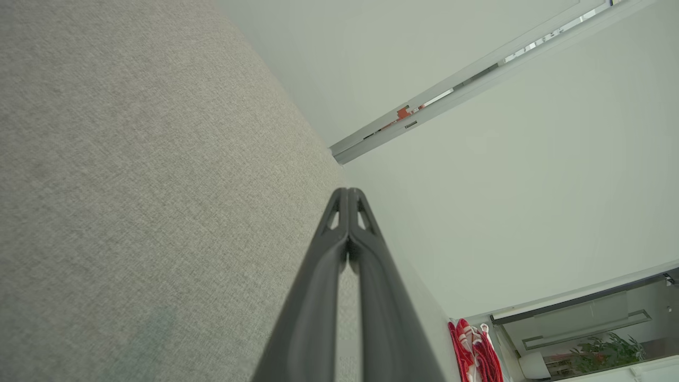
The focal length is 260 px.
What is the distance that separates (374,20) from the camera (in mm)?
603

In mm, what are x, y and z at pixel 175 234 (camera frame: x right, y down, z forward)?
(-106, 34, 167)

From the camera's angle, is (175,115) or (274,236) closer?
(175,115)

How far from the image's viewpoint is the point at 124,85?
181mm

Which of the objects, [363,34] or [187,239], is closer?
[187,239]

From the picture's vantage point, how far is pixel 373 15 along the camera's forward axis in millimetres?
598

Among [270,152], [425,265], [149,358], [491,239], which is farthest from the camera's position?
[425,265]

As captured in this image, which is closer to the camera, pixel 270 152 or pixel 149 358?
pixel 149 358

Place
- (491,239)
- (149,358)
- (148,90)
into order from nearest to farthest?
(149,358), (148,90), (491,239)

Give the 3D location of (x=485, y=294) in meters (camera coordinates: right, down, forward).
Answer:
(0.598, 0.459, 1.048)

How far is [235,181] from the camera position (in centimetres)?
22.8

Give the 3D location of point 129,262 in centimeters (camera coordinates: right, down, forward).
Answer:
(-11.7, 4.5, 14.1)

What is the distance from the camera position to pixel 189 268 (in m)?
0.165

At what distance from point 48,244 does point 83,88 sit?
0.327 feet

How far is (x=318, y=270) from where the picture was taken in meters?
0.068

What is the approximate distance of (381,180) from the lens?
2.719 feet

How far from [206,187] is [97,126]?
0.248ft

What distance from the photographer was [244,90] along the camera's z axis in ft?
1.004

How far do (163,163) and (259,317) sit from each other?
0.131m

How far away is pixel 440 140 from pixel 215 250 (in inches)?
27.16

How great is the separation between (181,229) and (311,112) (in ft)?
2.003

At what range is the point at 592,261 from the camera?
2.899 feet

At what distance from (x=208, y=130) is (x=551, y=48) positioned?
2.476 feet
